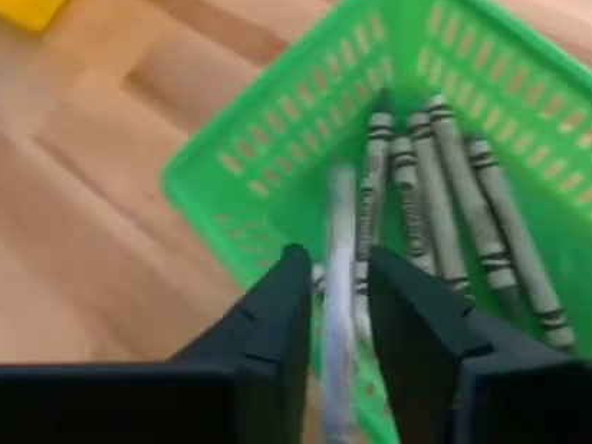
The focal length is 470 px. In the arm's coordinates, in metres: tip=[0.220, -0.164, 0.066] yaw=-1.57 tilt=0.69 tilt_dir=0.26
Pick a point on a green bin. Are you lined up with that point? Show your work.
Green bin: at (579, 142)
Where the gripper would land if lowered vertically: (369, 290)
Offset right in the picture ~ 0.070 m
Offset up in the picture ~ 0.042 m
Picture right, in the arm's axes = (cos(yaw), sin(yaw)) = (cos(-1.57), sin(-1.57)) = (0.001, -1.000)
Picture up, in the arm's axes = (-sin(yaw), cos(yaw)) = (1.000, 0.001)
Move = offset right * picture right + offset up * picture up = 0.070 * (0.001, -1.000) + 0.042 * (1.000, 0.001) = (0.042, -0.070) m
New position = tip + move = (0.220, -0.164) + (0.042, -0.070) = (0.262, -0.234) m
Distance to move = sqrt(0.042**2 + (-0.070)**2) = 0.082 m
Lined up (within 0.02 m)? 0.082 >= 0.02, so no
